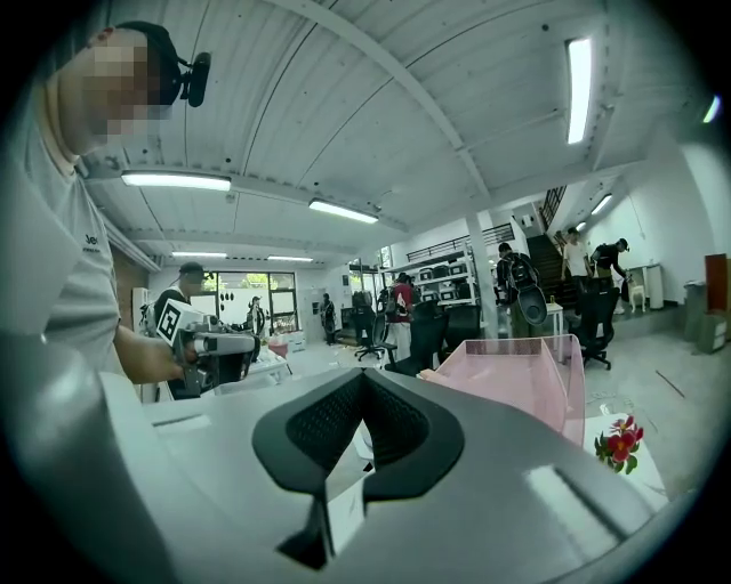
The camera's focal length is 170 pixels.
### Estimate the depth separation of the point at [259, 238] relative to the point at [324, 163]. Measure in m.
approximately 1.64 m

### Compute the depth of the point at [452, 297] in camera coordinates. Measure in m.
approximately 2.86 m

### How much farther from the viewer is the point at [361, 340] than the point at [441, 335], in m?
approximately 1.97 m

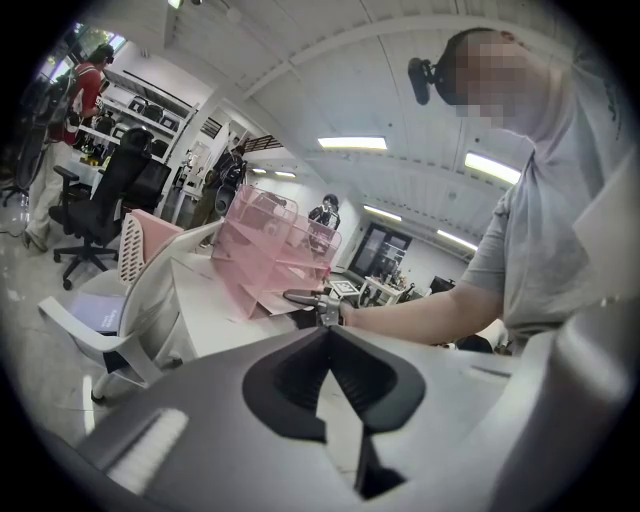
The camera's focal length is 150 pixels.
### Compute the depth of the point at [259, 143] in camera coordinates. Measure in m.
approximately 5.61 m

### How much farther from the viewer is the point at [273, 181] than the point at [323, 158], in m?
approximately 2.38 m

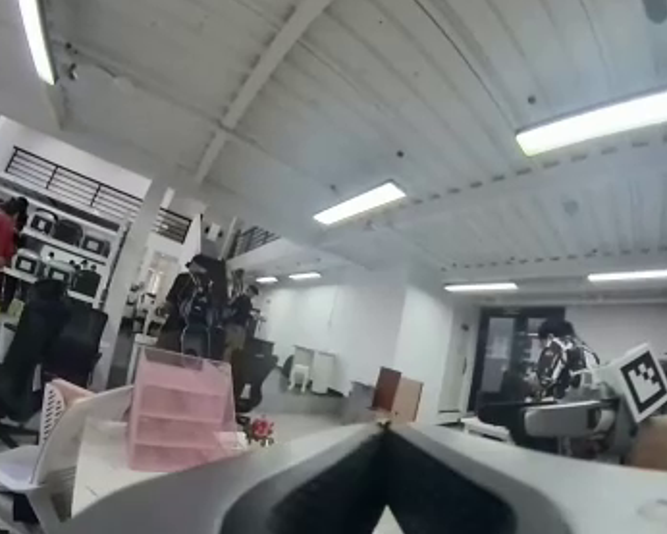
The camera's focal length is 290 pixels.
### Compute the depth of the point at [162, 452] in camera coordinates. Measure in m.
approximately 0.64 m

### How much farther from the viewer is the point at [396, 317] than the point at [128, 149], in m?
approximately 1.19 m

